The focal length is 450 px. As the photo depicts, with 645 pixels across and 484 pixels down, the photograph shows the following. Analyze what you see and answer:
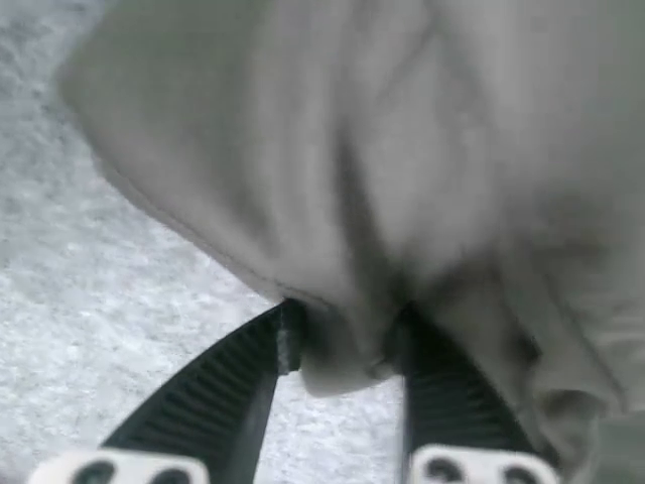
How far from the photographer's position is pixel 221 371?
0.322 feet

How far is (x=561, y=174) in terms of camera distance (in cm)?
9.0

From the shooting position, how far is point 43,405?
16.6 centimetres

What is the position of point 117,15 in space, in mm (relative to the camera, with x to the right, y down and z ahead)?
(-38, -40, 80)

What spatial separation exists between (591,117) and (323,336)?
0.265ft

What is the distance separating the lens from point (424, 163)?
0.094 m

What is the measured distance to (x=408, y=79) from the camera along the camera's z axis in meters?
0.084

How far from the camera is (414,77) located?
3.29 inches

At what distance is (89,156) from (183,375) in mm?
52

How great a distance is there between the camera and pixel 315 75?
8.3cm

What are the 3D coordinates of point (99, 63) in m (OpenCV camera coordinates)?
(-0.043, -0.033, 0.083)

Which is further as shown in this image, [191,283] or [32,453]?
[32,453]

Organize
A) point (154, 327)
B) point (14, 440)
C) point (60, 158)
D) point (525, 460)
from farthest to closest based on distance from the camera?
1. point (14, 440)
2. point (154, 327)
3. point (60, 158)
4. point (525, 460)

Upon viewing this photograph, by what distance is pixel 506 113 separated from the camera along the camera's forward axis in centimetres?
8.4

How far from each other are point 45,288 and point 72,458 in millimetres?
73

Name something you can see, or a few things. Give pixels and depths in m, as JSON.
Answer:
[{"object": "shirt", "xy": [353, 151], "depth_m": 0.093}]

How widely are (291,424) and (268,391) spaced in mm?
51

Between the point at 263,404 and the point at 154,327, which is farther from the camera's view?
the point at 154,327
